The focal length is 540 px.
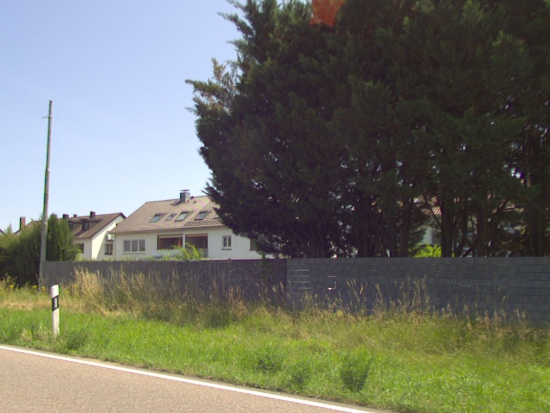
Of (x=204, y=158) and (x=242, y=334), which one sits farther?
(x=204, y=158)

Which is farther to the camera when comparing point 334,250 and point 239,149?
point 334,250

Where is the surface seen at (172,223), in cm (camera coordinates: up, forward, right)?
(-187, 6097, -1175)

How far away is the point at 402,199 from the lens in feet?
48.3

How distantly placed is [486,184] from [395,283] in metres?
4.69

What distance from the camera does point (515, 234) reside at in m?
21.0

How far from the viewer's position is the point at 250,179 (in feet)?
57.2

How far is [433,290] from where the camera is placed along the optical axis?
16.6 m

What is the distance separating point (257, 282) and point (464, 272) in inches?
275

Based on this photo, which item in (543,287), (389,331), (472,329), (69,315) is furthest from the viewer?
(543,287)

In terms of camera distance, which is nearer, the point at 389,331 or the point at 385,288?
the point at 389,331

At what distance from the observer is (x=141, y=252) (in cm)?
6848

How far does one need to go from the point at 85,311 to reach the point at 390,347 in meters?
8.65

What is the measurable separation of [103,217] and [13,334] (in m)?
70.3

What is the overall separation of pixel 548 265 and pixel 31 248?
23591mm

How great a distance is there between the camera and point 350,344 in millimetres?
9767

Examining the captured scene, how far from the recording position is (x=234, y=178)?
17650 millimetres

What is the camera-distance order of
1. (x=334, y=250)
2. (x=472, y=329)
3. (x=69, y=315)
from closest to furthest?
(x=472, y=329) < (x=69, y=315) < (x=334, y=250)

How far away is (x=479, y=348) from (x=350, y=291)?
29.4 feet

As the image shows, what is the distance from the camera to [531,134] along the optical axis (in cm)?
1385

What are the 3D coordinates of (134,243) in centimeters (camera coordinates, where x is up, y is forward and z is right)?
(-428, 6321, -1691)

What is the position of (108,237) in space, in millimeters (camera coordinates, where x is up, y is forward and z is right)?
(-3627, 64979, -20695)

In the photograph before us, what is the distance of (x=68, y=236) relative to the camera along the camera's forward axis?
2877 centimetres
